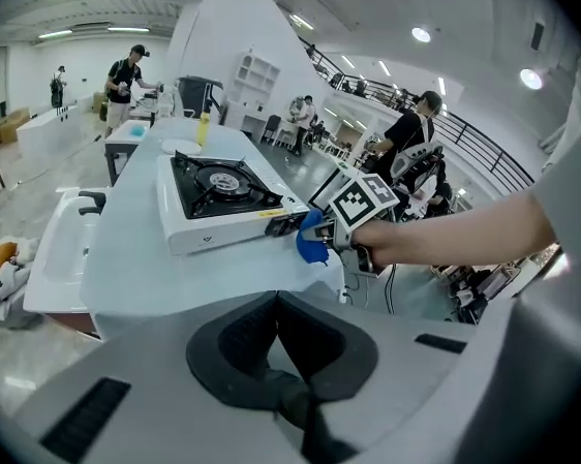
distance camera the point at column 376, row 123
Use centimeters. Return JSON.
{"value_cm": 433}

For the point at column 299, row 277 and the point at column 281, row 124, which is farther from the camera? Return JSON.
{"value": "point at column 281, row 124"}

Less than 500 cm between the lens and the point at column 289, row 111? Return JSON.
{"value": true}

